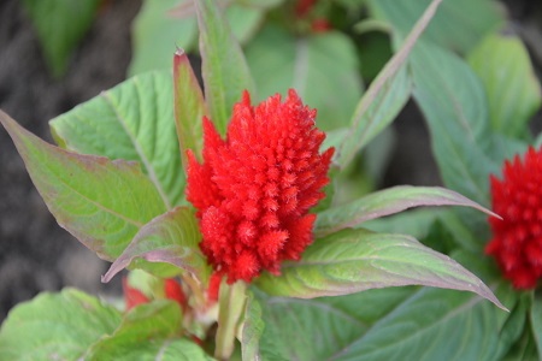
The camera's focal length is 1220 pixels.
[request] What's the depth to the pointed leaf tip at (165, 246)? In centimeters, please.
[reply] 38.2 cm
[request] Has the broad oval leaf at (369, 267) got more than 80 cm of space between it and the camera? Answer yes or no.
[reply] no
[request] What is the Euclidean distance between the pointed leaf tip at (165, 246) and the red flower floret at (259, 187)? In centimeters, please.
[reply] 3.5 cm
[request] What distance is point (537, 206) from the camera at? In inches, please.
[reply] 17.3 in
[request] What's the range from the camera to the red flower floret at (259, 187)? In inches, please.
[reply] 15.2 in
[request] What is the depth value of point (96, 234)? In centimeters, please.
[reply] 39.6 cm
